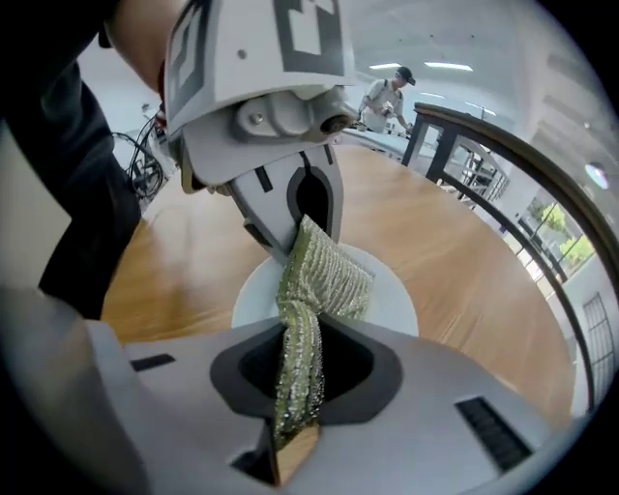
Locate the plate with one point. Answer "skip" if you can't see it.
x=392, y=295

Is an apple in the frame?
no

